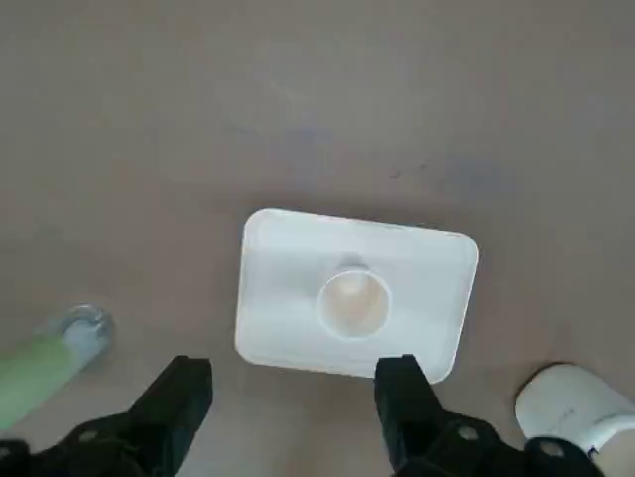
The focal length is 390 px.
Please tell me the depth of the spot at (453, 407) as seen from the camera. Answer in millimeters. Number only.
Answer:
559
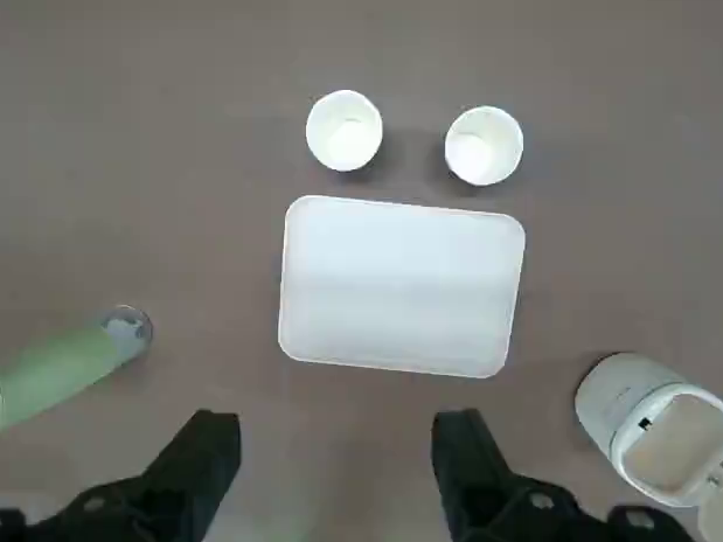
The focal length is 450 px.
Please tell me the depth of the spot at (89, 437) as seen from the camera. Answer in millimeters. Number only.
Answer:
650
